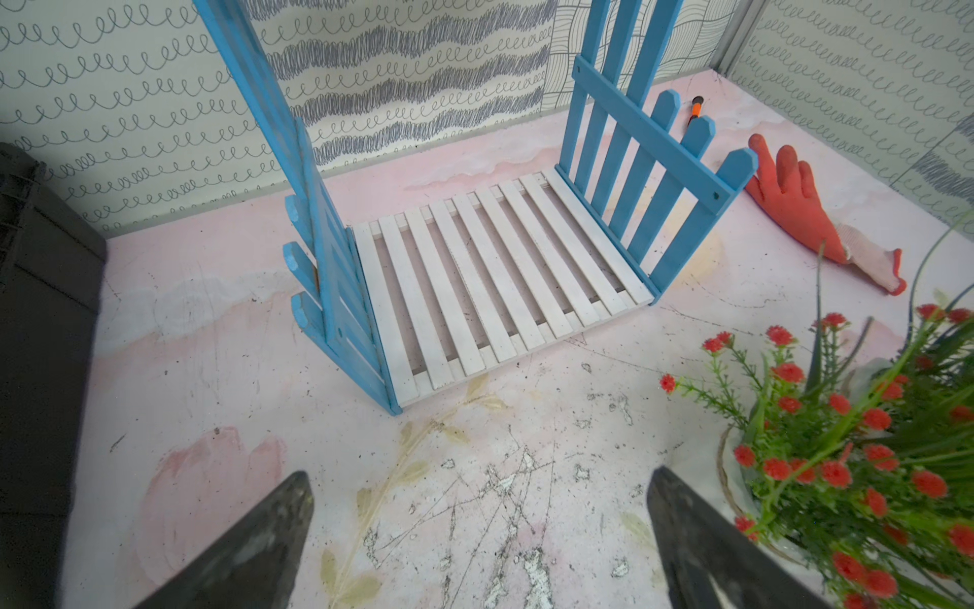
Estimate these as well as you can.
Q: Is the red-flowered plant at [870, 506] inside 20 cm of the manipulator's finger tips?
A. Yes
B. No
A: A
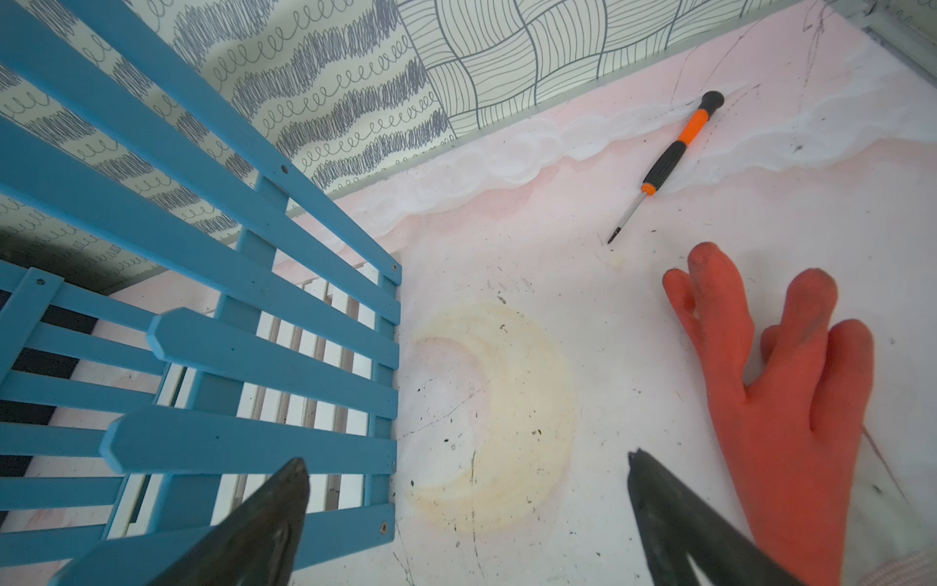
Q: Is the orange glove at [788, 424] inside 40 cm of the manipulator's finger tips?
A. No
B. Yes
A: B
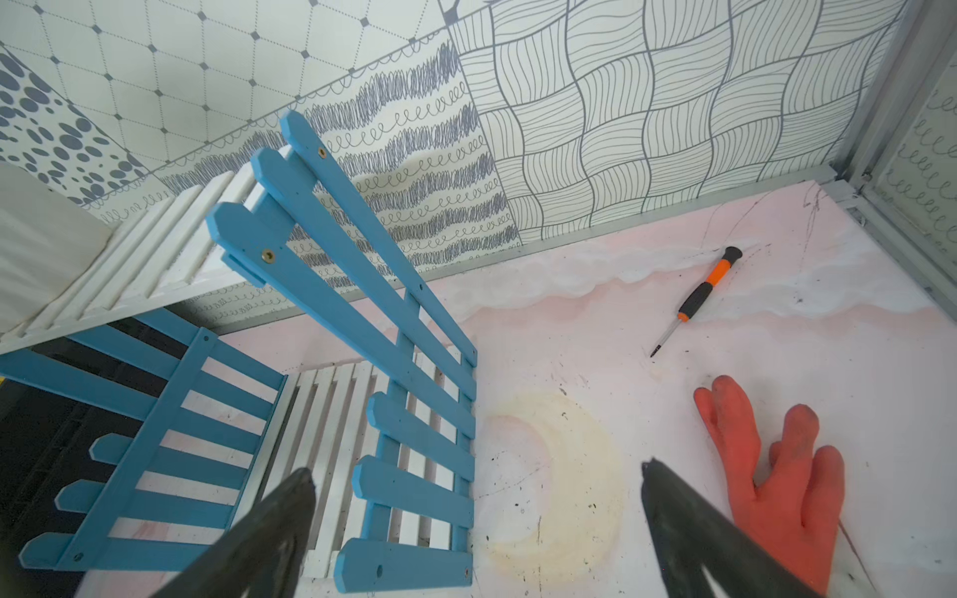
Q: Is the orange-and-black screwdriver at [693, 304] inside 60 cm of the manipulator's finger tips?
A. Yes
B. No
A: A
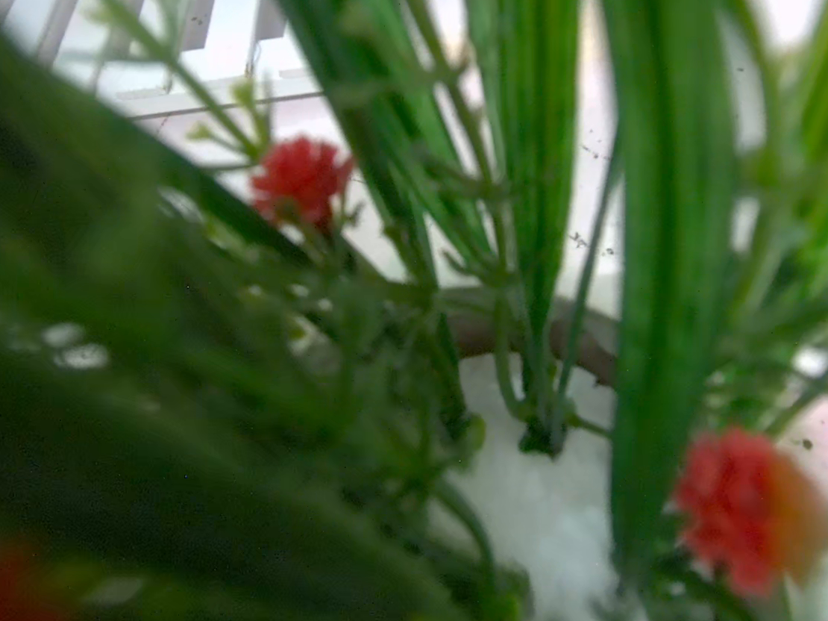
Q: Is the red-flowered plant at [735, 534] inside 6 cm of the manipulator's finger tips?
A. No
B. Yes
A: B
